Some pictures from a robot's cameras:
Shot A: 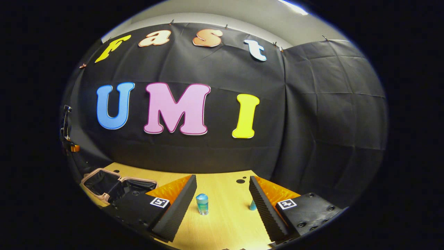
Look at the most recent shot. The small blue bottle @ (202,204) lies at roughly 292 mm from the camera.
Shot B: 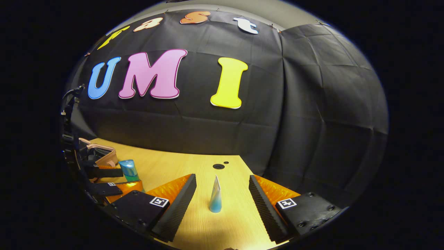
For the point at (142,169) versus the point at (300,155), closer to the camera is the point at (142,169).
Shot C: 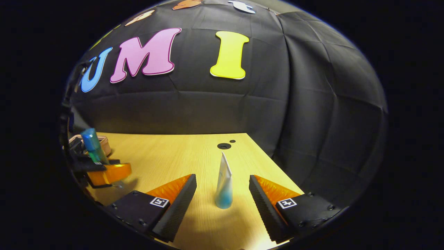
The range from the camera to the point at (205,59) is 382 mm.
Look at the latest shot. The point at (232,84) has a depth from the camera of 457 mm.
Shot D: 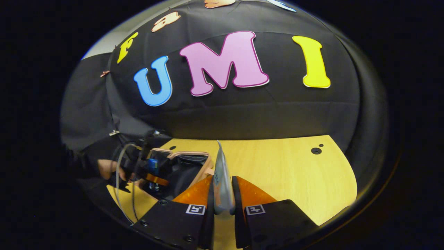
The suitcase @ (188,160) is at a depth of 495 mm.
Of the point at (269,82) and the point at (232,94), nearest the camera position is the point at (269,82).
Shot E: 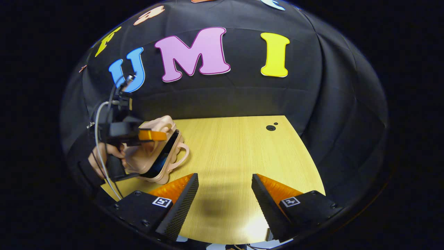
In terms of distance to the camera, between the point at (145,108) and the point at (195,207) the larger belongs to the point at (145,108).
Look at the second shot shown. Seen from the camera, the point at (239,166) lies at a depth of 499 mm.
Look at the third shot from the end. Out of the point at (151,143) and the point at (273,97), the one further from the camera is the point at (273,97).
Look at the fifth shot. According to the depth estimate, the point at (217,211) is 260 mm from the camera.
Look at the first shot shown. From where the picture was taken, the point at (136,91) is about 440 mm away.
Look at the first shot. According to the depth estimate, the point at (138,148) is 526 mm from the camera.
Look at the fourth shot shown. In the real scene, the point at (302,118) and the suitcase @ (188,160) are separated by 595 mm, point to point.
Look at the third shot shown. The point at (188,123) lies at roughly 508 mm from the camera.
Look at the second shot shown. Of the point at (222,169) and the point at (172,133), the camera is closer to the point at (222,169).
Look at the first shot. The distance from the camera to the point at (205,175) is 686 mm.
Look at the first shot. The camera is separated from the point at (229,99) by 626 mm.
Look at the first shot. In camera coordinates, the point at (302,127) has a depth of 683 mm.
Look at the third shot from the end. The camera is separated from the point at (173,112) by 467 mm.
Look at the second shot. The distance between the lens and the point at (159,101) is 457 mm.
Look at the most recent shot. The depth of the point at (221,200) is 296 mm.
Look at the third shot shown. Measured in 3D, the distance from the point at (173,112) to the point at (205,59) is 303 mm.
